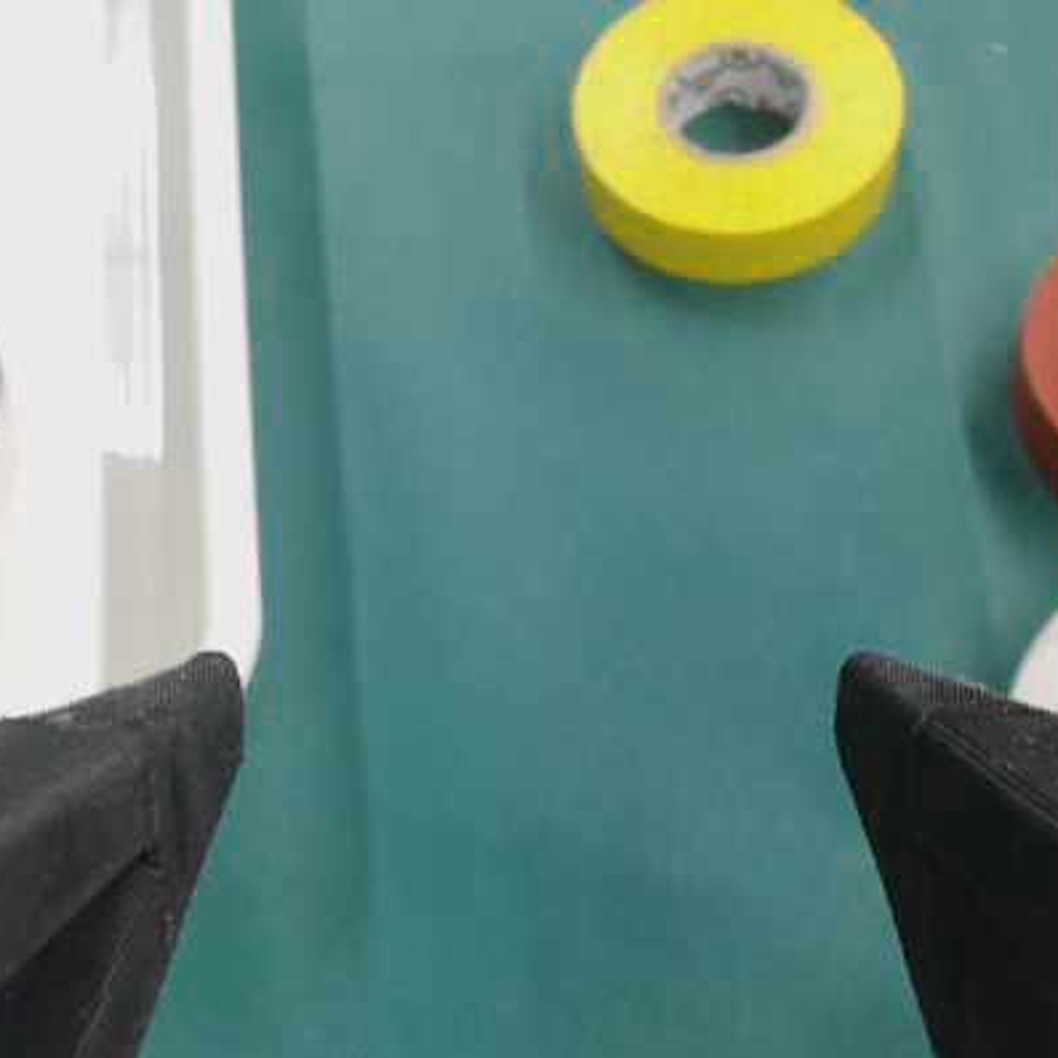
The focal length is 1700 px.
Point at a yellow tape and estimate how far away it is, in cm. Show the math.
Position in the image: (707, 214)
Edge pixels: (576, 141), (899, 141)
Span in the image = 899 − 576 = 323 px
Physical span ≈ 7.2 cm
Depth = focal length × physical span / span in the image = 1700 × 7.2 / 323 = 37.9 cm
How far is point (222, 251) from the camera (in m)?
0.351
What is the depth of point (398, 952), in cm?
32.6
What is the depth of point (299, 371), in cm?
38.5
